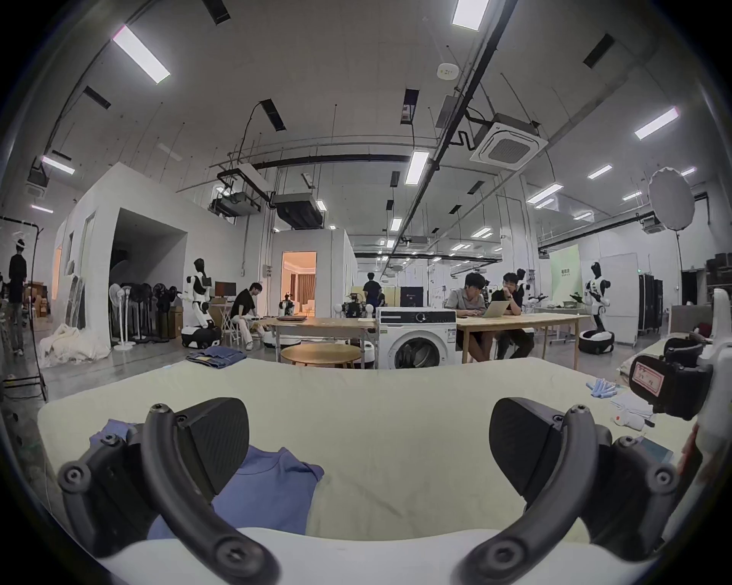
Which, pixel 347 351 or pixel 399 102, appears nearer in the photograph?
pixel 347 351

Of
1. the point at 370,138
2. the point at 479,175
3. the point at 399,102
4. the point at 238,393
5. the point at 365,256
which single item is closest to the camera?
the point at 238,393

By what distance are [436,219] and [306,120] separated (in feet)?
22.46

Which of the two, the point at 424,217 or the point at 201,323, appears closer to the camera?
the point at 201,323

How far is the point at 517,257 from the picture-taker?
18.571 feet

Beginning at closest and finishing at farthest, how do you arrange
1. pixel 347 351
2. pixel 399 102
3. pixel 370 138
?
pixel 347 351 < pixel 399 102 < pixel 370 138

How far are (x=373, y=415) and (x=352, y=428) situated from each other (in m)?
0.10

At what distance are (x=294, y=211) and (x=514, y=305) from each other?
5351 millimetres

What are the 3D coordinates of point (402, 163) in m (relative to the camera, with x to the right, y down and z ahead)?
(1.150, -4.185, 6.183)

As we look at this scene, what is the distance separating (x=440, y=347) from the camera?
60.26 inches

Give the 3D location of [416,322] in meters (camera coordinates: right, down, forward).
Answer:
(0.359, 0.208, 1.522)

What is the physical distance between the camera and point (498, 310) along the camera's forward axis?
193.6 centimetres

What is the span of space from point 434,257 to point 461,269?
1368mm

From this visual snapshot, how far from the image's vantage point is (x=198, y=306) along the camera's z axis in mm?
2967

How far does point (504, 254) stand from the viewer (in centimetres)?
610.6

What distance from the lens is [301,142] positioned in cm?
495.0

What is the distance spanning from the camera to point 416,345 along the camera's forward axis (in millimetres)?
1546

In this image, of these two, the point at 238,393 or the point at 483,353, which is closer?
the point at 238,393

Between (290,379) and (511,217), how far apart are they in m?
7.54

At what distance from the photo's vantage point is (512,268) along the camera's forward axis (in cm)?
577.6

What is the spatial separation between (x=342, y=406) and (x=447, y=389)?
416mm

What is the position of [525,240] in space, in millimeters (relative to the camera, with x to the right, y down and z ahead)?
(5091, -1699, 5627)

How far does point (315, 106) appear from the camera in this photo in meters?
3.71
